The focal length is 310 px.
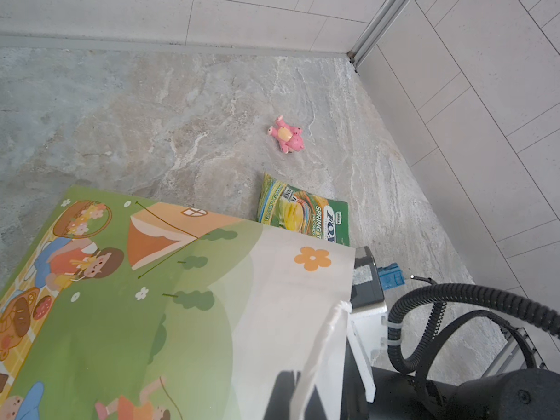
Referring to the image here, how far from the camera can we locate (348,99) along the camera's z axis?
69.0 centimetres

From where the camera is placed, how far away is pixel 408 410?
0.675 ft

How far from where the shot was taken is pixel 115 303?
20.3 centimetres

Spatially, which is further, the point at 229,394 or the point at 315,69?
the point at 315,69

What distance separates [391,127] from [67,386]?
78.5 cm

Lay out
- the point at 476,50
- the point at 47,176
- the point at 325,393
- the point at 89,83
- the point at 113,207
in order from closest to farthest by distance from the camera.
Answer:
the point at 325,393 < the point at 113,207 < the point at 47,176 < the point at 89,83 < the point at 476,50

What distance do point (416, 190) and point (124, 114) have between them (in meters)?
0.573

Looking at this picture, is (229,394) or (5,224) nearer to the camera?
(229,394)

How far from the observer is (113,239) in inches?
9.44

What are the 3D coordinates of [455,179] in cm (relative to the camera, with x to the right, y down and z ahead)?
(40.3, -6.6, 68.6)

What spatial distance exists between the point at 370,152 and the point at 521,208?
12.51 inches

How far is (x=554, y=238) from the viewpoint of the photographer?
56.5 cm

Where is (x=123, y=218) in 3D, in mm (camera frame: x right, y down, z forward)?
(-124, 6, 252)

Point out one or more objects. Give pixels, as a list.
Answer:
- cord handle (321, 345)

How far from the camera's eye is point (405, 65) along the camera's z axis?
0.717 metres

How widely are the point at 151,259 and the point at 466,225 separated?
2.291 ft

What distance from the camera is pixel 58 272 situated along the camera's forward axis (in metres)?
0.229

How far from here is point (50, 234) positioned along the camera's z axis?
0.867 ft
